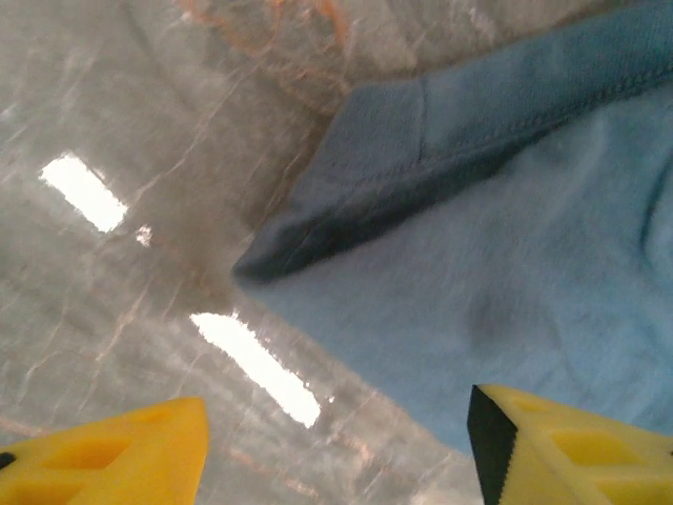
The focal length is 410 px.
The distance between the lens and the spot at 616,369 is 5.1 inches.
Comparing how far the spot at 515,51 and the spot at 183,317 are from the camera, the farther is the spot at 183,317.
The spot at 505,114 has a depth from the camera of 3.7 inches.
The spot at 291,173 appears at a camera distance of 3.8 inches.
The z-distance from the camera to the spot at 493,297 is 4.3 inches.
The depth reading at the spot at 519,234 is 4.1 inches.
